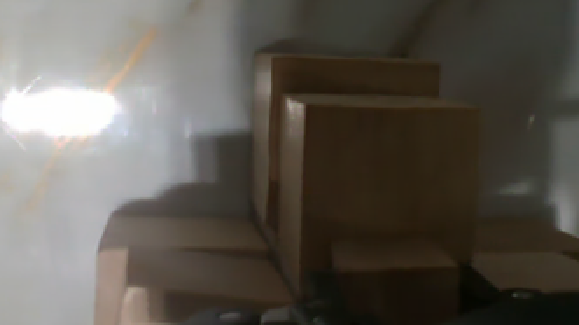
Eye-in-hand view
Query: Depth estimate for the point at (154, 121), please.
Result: 31.4 cm.
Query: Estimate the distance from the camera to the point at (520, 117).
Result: 33.9 cm.
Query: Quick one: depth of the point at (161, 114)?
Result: 31.5 cm.
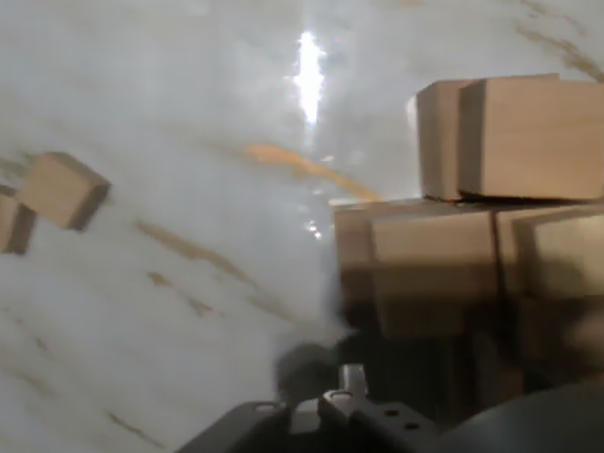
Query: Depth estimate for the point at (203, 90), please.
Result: 38.4 cm.
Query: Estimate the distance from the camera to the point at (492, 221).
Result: 27.9 cm.
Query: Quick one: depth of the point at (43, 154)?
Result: 36.0 cm.
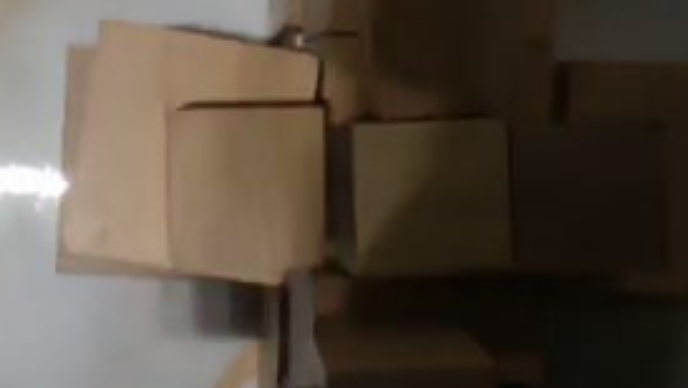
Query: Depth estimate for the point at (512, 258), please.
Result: 22.0 cm.
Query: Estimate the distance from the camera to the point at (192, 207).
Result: 23.3 cm.
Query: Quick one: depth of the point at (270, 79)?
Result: 23.7 cm.
